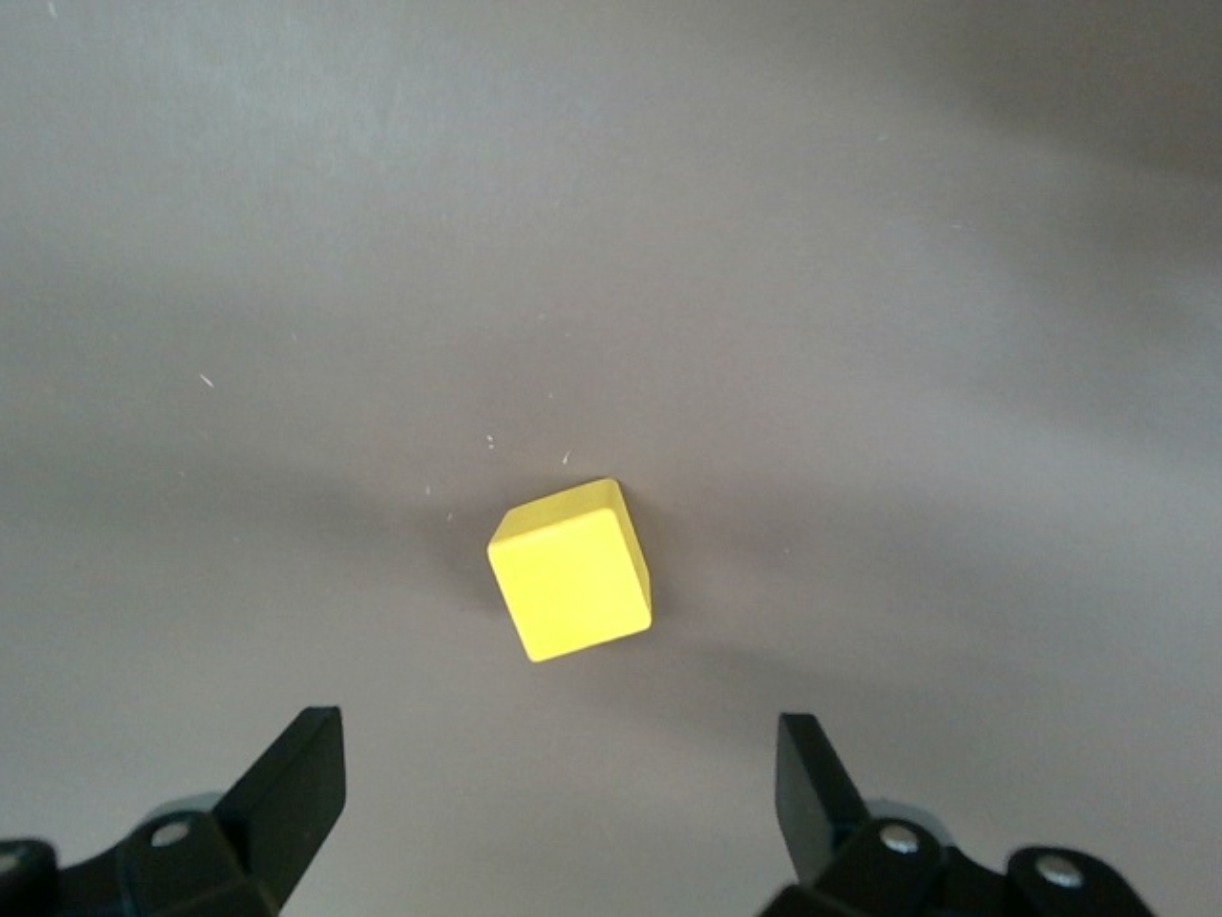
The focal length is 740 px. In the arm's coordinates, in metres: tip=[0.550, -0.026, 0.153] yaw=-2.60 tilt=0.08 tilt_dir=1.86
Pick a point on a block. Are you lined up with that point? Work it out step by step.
Block: at (566, 558)
Spot straight below the gripper: (588, 569)
Offset right in the image ≈ -0.008 m
Offset up in the image ≈ 0.005 m
Image right, in the arm's axes = (cos(yaw), sin(yaw)) = (cos(-2.60), sin(-2.60)) = (-0.857, -0.516)
Image up, in the arm's axes = (-sin(yaw), cos(yaw)) = (0.516, -0.857)
Move = offset right * image right + offset up * image up = -0.008 * (-0.857, -0.516) + 0.005 * (0.516, -0.857) = (0.009, 0.000) m
Target = tip + move = (0.550, -0.026) + (0.009, 0.000) = (0.559, -0.026) m
Distance to move = sqrt(0.009^2 + 0.000^2) = 0.009 m
Lined up (within 0.02 m)? 0.009 < 0.02, so yes
